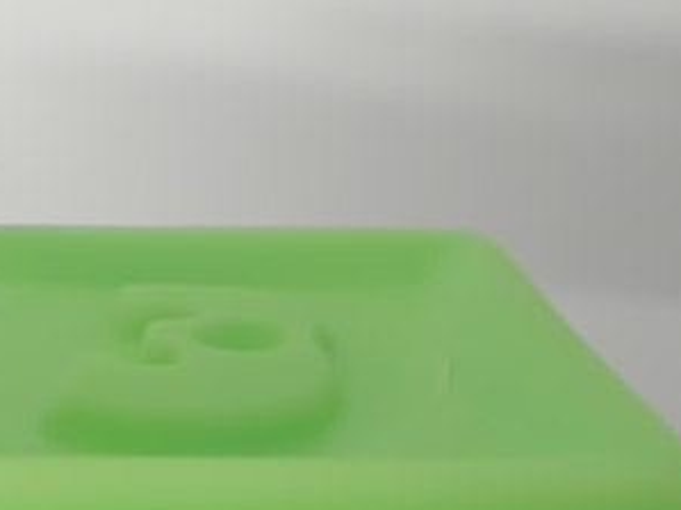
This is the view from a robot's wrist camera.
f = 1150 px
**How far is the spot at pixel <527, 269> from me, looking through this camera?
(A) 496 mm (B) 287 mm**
B

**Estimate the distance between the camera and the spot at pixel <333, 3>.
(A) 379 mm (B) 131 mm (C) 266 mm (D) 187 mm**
C

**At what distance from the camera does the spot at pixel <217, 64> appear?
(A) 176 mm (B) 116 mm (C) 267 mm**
C

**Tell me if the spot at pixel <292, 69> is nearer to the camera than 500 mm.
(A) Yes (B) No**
A

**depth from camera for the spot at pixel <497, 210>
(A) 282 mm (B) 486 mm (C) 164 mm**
A

